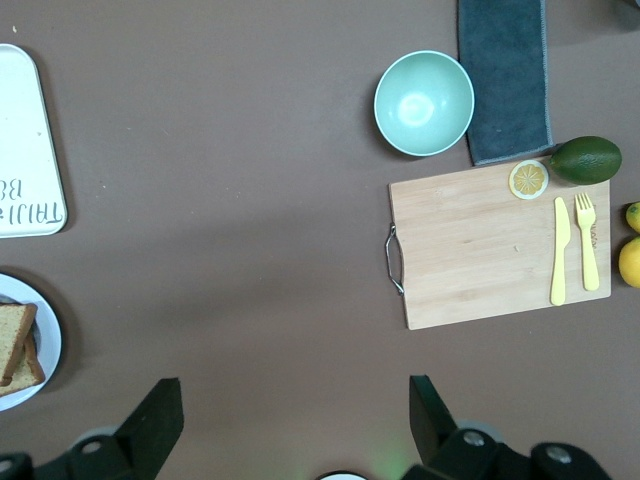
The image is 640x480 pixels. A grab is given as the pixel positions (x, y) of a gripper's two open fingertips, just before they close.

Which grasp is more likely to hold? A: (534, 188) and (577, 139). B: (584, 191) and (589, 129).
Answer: B

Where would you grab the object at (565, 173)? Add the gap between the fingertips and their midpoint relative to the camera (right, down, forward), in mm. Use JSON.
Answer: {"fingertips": [[576, 191], [583, 129]], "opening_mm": 84, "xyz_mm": [358, -112, 532]}

